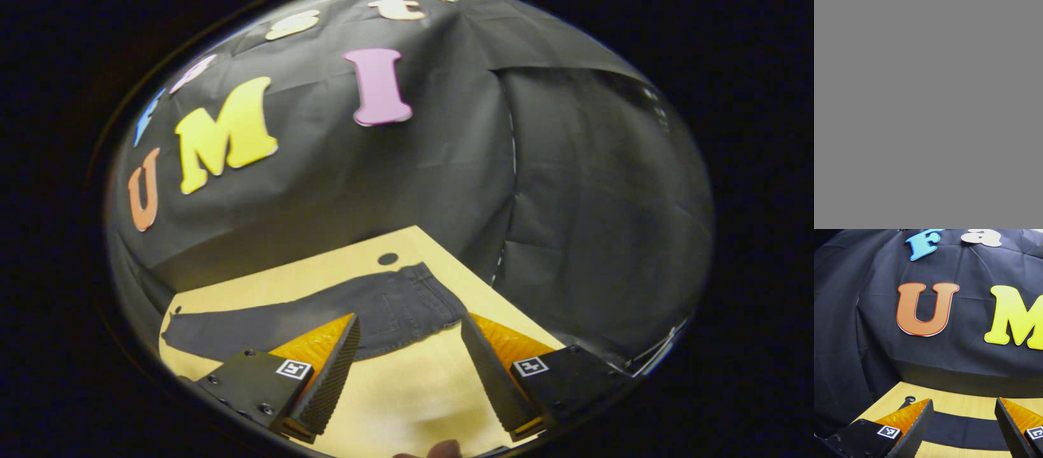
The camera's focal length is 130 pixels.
- distance from camera to the black cloth wall at [969, 355]: 543 mm.
- point [1003, 396] distance from viewpoint: 548 mm.
- camera-to-point [893, 395] distance: 618 mm.
- foreground pick, point [1025, 380] vs point [875, 280]: Point [1025, 380].
- point [923, 367] observed depth: 629 mm.
- depth of point [862, 365]: 734 mm.
- point [862, 365]–the black cloth wall at [969, 355] distance: 650 mm.
- point [911, 369] / point [875, 280] distance: 624 mm.
